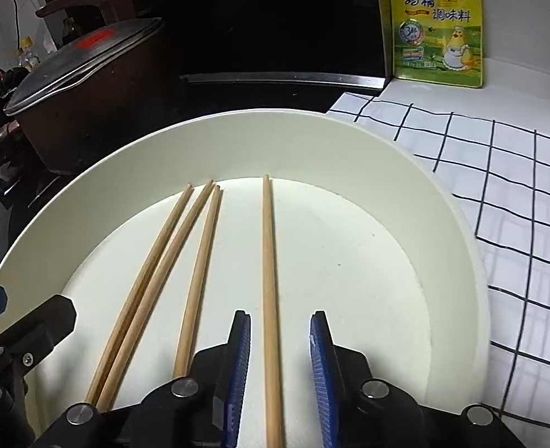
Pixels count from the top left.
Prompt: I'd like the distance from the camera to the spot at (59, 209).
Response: About 23.1 centimetres

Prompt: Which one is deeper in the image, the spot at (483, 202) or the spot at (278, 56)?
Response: The spot at (278, 56)

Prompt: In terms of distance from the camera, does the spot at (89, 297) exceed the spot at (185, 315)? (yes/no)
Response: Yes

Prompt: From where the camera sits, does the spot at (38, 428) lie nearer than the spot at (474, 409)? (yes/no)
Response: No

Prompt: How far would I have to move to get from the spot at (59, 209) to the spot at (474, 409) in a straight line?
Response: About 28.1 centimetres

